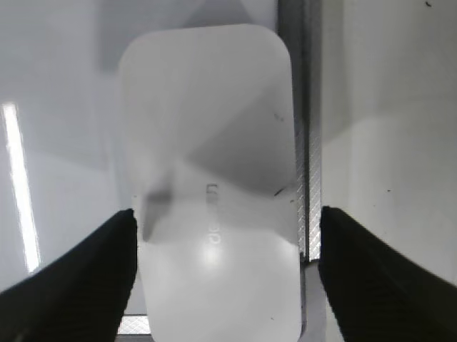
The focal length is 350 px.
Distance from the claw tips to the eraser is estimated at 1.9 cm.
